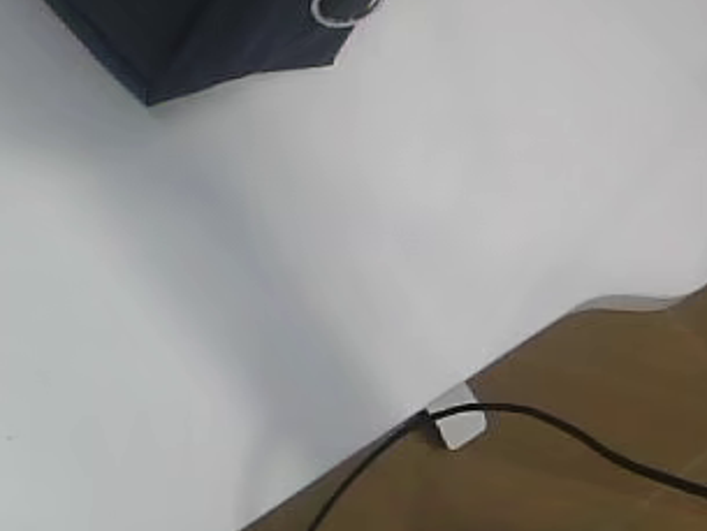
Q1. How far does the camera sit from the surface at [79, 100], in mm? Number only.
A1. 470

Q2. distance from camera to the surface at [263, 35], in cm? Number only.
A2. 45

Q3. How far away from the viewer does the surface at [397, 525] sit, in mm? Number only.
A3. 1220

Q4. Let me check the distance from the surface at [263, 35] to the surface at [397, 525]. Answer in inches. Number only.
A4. 34

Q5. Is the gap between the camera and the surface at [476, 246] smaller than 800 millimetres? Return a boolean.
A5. true

